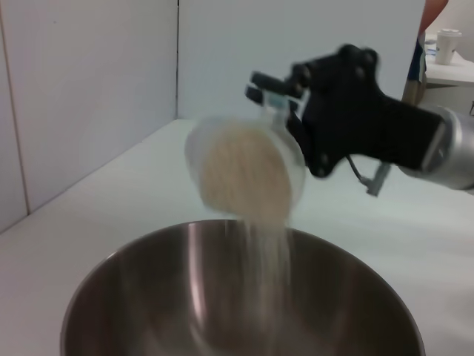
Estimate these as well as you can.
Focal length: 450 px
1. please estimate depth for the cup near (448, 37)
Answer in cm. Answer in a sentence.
Relative to the camera, the cup near (448, 37) sits at a depth of 167.1 centimetres.
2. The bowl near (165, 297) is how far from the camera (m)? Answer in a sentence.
Along the camera's viewing axis, the bowl near (165, 297) is 0.369 metres out.
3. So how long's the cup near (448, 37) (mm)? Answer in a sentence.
A ruler laid along the cup near (448, 37) would read about 127 millimetres.
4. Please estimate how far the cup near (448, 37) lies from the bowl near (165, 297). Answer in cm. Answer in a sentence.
The 3D distance between the cup near (448, 37) and the bowl near (165, 297) comes to 167.2 centimetres.
